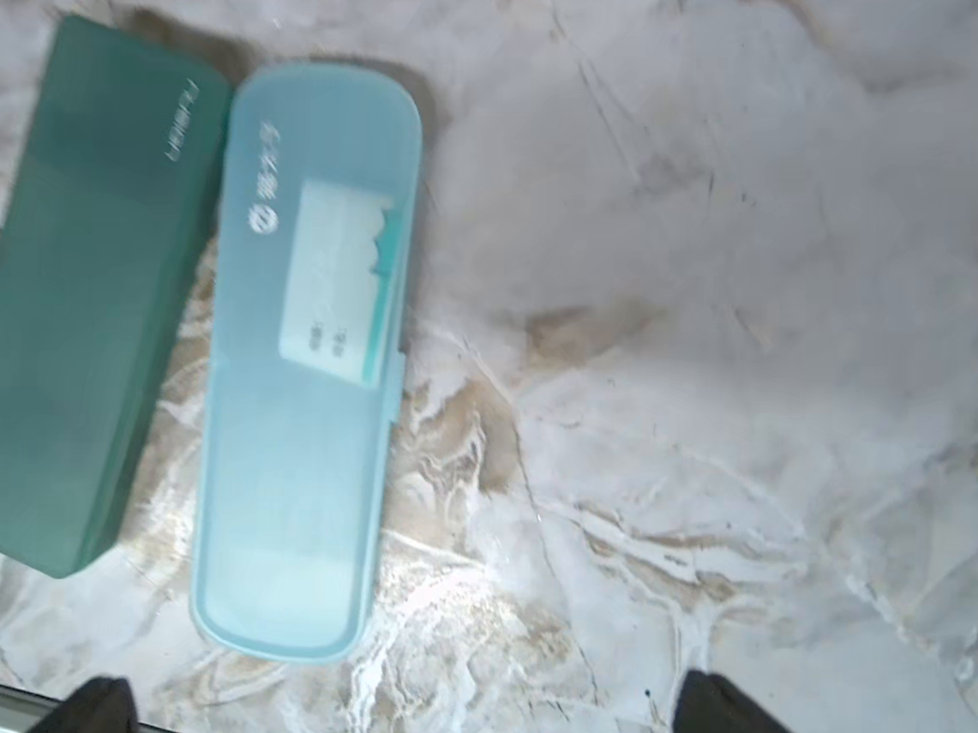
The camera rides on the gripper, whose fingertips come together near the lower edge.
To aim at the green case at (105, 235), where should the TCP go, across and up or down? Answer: Left 11.7 cm / up 3.5 cm
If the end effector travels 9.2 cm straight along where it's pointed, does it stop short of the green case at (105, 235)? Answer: Yes
